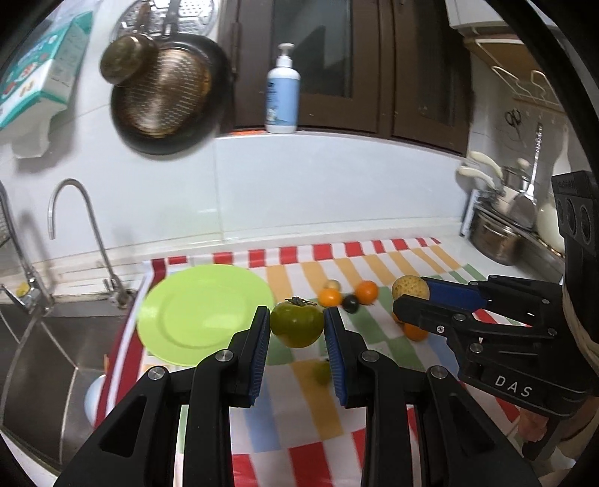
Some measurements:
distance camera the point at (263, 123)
40.8 cm
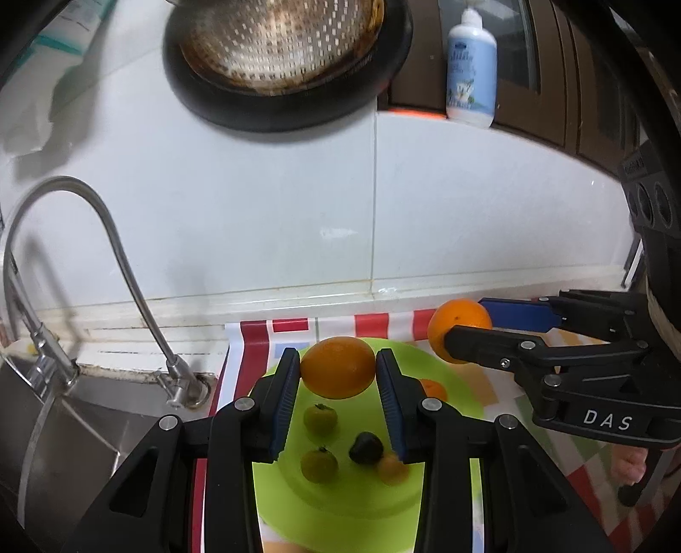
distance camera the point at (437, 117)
20.8 cm
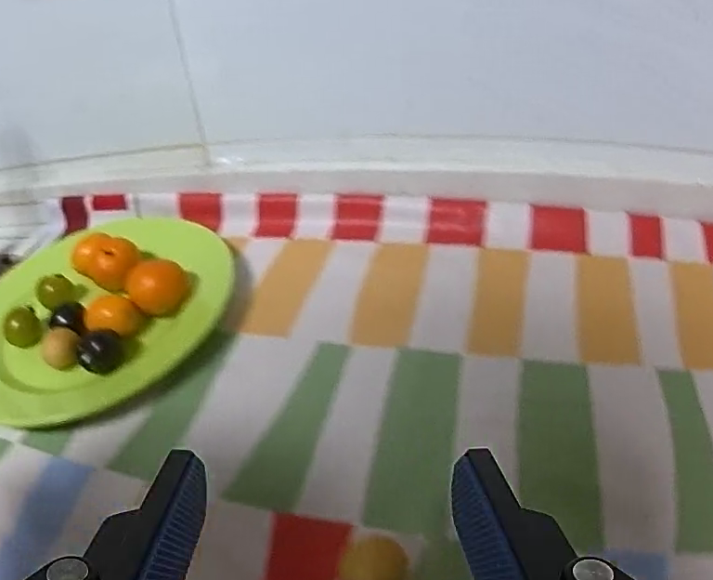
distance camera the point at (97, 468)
26.7 cm
